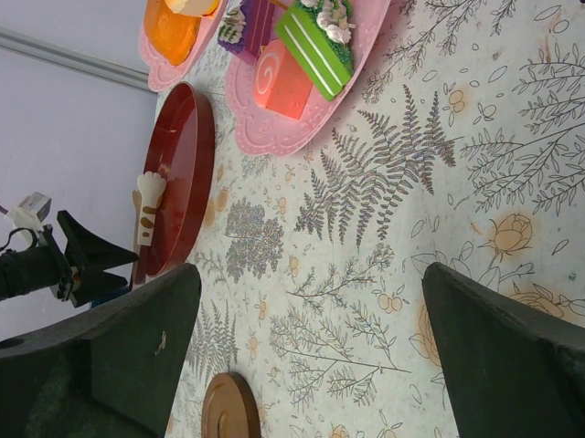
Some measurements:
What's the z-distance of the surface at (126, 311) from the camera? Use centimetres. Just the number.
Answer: 9.7
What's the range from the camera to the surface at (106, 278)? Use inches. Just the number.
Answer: 24.3
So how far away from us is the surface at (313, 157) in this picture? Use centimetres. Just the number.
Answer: 32.6
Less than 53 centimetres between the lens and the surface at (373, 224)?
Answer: Yep
